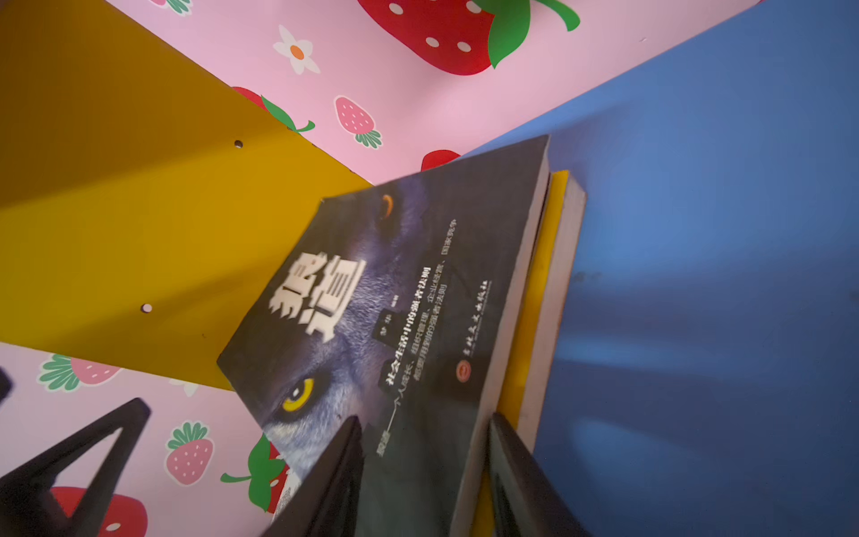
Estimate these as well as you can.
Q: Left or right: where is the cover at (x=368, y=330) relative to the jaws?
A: left
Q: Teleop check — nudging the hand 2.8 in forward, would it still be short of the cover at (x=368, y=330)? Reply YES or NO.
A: NO.
